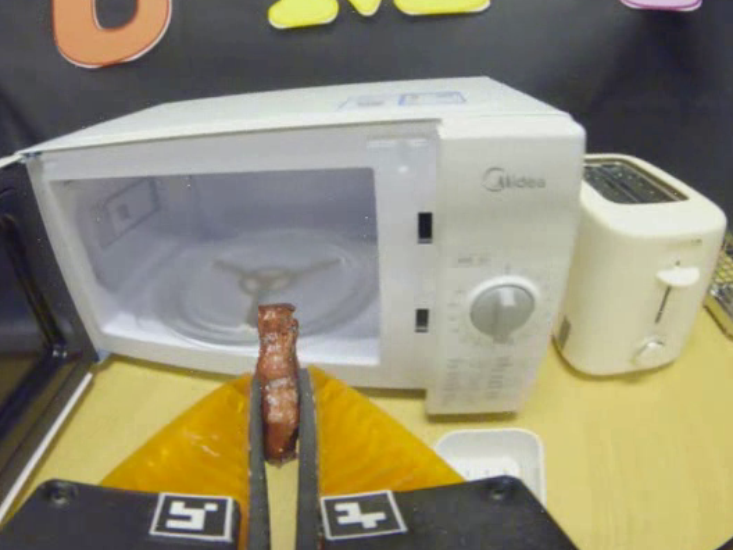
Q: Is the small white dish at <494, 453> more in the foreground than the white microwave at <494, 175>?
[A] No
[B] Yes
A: [A]
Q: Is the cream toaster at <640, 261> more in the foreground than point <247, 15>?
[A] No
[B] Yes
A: [B]
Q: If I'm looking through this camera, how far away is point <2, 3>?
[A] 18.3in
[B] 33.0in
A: [A]
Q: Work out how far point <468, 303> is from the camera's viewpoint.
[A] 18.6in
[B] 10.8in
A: [B]
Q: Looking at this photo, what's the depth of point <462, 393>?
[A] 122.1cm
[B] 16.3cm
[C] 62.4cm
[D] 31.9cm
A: [D]
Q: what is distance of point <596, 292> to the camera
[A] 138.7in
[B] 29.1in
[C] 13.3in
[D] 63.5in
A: [C]
